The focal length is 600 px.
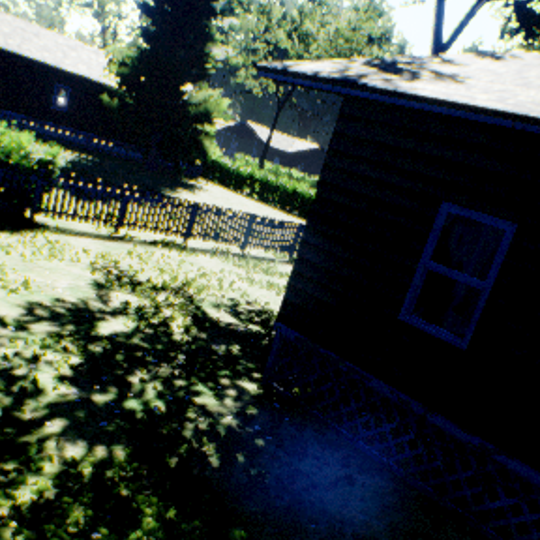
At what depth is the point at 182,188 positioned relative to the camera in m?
37.5

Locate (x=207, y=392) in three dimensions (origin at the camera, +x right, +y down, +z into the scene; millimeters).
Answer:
(-912, 1828, 8628)

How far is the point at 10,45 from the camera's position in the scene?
37.9 metres

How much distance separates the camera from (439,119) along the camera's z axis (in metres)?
7.83

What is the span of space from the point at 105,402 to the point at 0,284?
167 inches

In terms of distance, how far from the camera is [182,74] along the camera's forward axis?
40.4 m

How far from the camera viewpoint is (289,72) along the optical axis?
7.90m

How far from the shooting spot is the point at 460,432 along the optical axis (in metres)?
7.05

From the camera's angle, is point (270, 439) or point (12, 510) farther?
point (270, 439)

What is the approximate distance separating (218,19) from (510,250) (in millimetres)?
37016

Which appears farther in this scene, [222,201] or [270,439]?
[222,201]

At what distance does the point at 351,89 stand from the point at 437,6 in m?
18.2

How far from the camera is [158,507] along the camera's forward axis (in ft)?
18.1

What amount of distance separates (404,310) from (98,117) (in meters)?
39.6

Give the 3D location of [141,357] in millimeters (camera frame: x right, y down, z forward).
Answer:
(-1978, 1389, 9217)

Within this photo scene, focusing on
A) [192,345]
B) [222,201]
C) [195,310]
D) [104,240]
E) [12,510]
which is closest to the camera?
[12,510]

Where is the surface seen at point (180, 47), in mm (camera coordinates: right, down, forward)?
(-5667, -13941, 40999)

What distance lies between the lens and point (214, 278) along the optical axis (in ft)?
52.9

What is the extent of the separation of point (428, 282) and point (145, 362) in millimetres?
5901

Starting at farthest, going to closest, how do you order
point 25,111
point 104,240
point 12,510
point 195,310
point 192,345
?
point 25,111
point 104,240
point 195,310
point 192,345
point 12,510

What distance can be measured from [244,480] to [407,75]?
543 cm

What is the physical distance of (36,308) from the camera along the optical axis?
9987 millimetres

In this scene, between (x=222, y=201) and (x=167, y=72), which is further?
(x=167, y=72)
